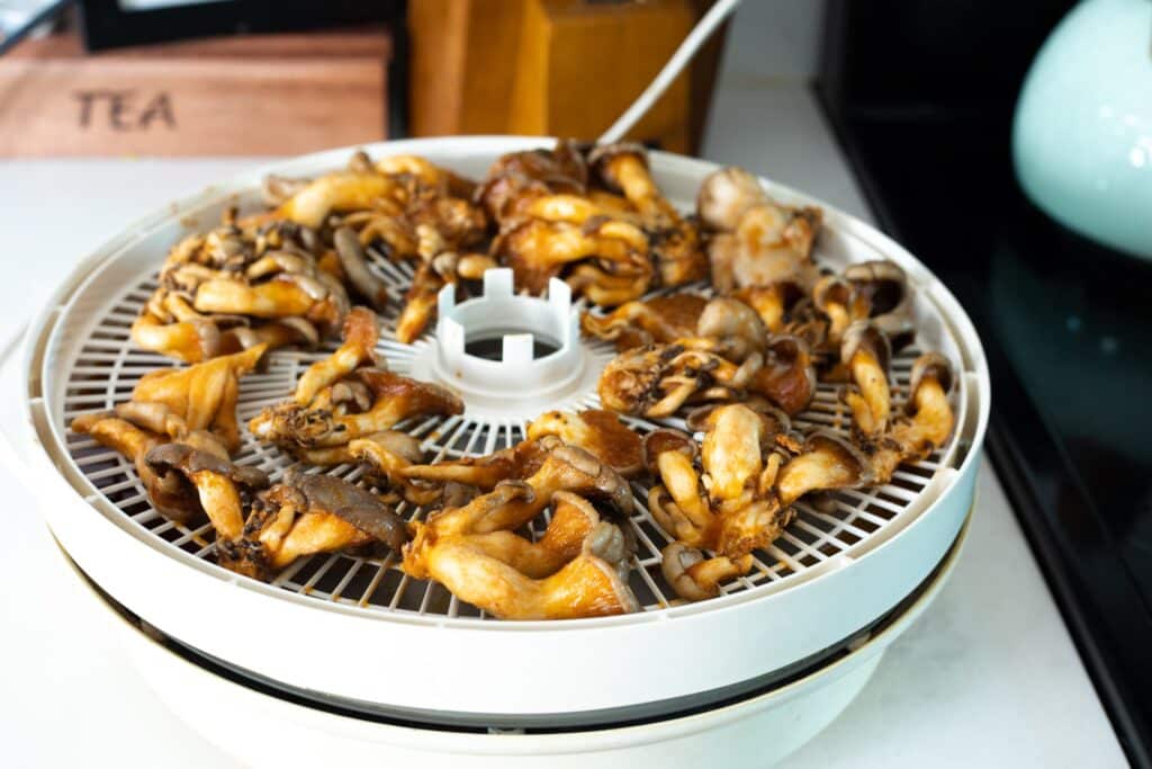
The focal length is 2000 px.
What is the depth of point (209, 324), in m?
0.757
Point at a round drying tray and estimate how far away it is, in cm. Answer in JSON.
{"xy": [417, 615], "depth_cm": 61.4}
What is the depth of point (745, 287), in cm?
79.8
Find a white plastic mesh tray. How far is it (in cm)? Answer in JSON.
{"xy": [466, 434], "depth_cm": 74.2}
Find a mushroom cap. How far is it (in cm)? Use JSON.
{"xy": [350, 506], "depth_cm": 65.4}
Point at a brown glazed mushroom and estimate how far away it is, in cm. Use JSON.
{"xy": [528, 565], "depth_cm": 64.2}
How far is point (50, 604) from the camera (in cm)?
75.8
